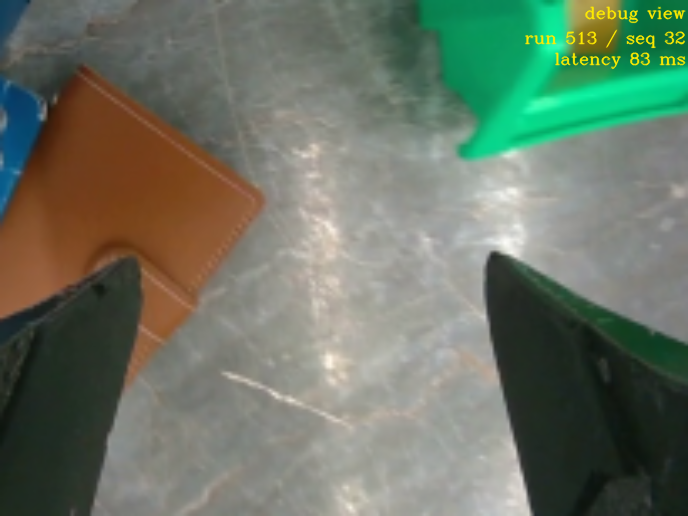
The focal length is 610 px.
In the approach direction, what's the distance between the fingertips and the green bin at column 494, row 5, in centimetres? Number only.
8.6
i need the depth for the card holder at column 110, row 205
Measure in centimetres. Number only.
20.3
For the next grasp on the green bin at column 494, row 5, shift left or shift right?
right
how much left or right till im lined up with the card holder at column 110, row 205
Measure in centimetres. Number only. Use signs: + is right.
-6.8
